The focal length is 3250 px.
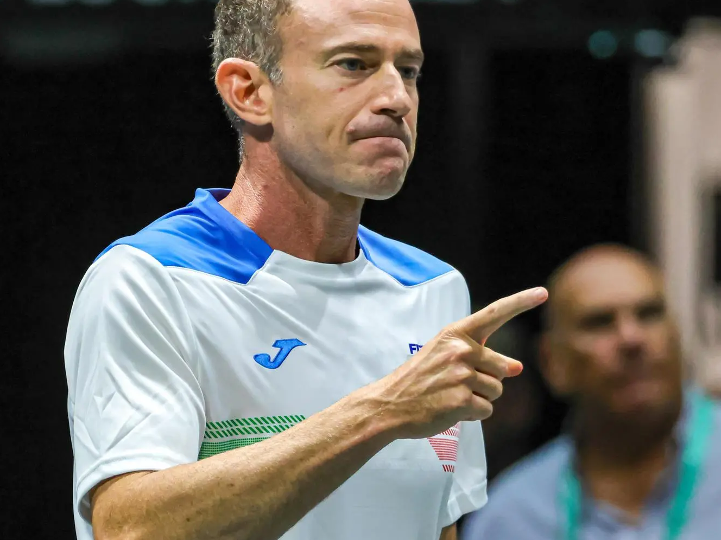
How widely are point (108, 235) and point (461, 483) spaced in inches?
174

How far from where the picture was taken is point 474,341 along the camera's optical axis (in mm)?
4622

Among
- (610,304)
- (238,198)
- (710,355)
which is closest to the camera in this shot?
(238,198)

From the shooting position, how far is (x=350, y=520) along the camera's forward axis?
16.3 ft

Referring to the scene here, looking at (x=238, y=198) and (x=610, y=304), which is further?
(x=610, y=304)

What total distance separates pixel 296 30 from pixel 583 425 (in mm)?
4042

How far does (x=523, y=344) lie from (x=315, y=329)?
19.1ft

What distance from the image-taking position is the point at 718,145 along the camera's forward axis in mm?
16702

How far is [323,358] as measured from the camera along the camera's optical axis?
198 inches

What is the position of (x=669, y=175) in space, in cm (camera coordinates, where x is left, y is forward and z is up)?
(-145, 1533, 44)

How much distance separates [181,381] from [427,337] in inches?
34.2

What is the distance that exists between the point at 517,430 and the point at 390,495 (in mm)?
5502

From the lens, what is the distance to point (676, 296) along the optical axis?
14.3 metres

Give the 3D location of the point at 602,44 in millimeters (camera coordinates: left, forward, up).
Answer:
(-743, 9989, 693)

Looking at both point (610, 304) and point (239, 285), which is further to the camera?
point (610, 304)

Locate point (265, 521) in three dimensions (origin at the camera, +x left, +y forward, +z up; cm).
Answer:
(13, 437, -34)

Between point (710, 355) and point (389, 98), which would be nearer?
point (389, 98)

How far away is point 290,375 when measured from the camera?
194 inches

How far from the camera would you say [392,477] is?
5.04m

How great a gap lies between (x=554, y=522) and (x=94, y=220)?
1.91m

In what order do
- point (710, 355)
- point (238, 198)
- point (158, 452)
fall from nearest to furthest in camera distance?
point (158, 452), point (238, 198), point (710, 355)

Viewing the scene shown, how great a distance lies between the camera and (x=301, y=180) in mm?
5214

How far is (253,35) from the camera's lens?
17.3 ft
